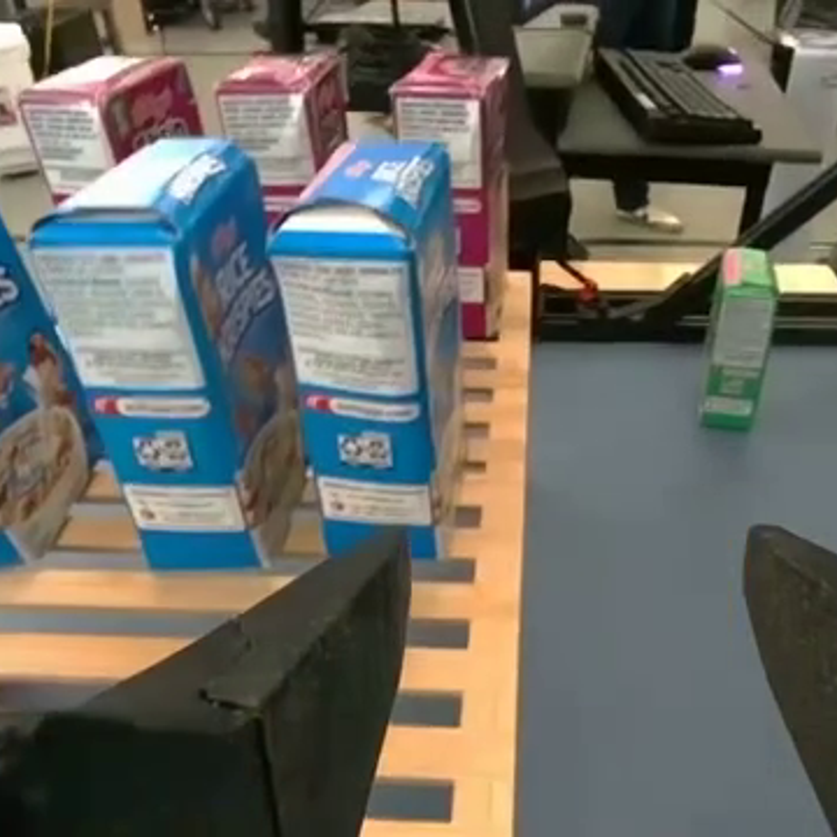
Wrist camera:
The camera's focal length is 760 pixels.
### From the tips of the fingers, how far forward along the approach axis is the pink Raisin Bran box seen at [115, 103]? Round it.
The pink Raisin Bran box seen at [115, 103] is 10 in ahead.

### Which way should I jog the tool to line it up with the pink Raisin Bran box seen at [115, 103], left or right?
The answer is left.

